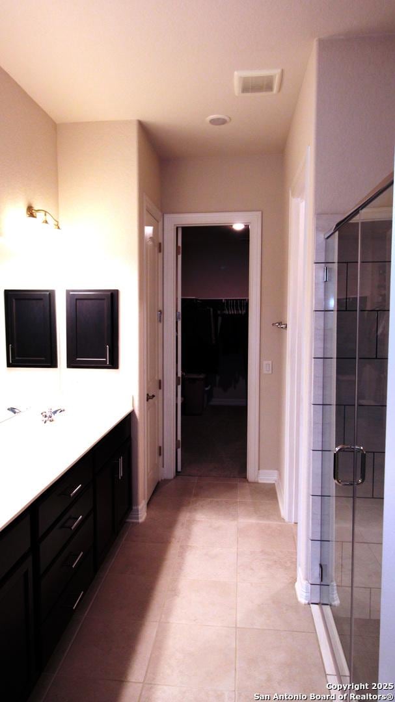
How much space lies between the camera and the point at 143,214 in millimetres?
3059

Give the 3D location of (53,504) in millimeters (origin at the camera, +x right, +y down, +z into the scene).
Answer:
(-578, 616, 1763)

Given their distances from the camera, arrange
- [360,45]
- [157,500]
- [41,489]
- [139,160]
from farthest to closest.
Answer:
[157,500], [139,160], [360,45], [41,489]

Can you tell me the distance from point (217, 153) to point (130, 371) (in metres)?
1.94

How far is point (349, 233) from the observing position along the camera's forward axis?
180 centimetres

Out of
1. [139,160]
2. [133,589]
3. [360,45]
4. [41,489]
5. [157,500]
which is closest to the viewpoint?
[41,489]

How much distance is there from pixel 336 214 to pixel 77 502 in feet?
5.98

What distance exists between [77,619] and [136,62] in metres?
2.80

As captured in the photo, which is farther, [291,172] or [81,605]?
[291,172]

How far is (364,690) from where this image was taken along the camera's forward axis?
1441mm

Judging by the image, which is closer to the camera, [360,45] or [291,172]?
[360,45]

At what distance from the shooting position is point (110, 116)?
285 centimetres

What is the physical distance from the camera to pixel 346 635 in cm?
176

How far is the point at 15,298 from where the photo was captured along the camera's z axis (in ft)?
8.76

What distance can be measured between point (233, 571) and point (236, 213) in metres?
2.69

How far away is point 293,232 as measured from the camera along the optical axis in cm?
303

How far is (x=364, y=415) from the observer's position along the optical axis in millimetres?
1606

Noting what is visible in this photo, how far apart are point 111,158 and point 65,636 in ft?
9.00

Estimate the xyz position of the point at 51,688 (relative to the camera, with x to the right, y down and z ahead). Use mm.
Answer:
(-585, 1350, 1760)

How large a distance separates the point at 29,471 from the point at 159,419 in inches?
77.6

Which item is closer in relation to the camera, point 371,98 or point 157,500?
point 371,98

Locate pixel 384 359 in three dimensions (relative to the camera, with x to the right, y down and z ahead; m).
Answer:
(0.58, 0.03, 1.36)

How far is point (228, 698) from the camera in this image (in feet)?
5.67
